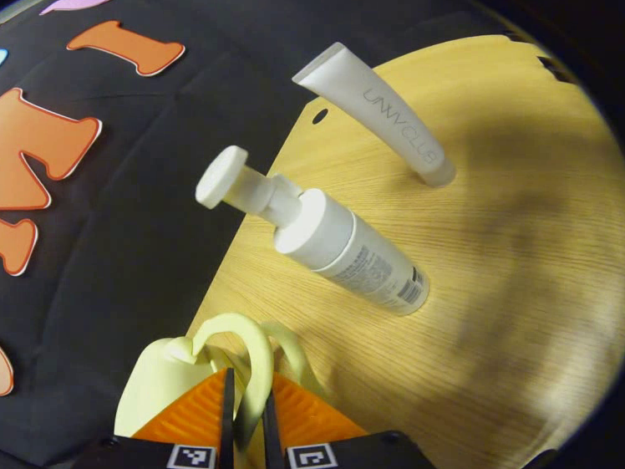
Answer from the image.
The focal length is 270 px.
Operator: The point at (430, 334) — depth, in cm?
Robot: 19.7 centimeters
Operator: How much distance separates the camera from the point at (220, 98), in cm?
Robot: 58.5 centimeters
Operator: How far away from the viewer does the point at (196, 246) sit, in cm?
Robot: 59.0 centimeters
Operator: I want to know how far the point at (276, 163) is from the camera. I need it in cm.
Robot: 65.8 centimeters
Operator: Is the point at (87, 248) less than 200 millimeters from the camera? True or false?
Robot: false
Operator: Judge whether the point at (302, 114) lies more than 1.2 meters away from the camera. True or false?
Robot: false
